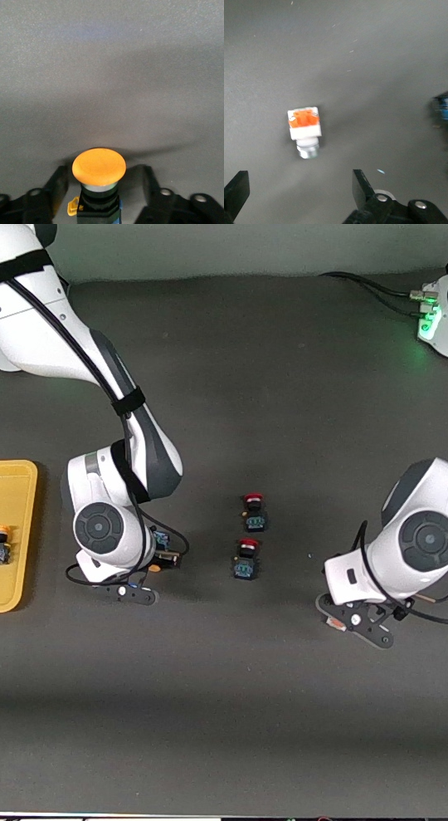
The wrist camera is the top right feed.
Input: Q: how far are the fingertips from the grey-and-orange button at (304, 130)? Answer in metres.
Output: Approximately 0.071 m.
